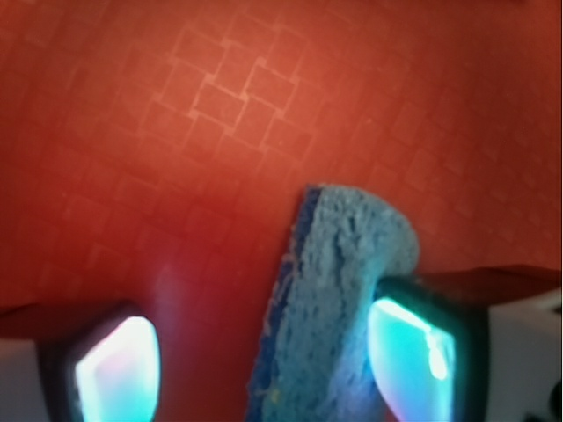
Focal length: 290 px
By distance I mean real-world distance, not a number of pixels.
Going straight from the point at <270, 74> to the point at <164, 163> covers 39 mm.
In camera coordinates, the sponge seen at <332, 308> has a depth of 80 mm.
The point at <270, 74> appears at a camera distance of 82 mm.
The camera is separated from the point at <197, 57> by 79 mm.
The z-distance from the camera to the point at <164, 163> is 81 mm.
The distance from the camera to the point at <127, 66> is 77 mm.
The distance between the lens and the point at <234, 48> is 80 mm.
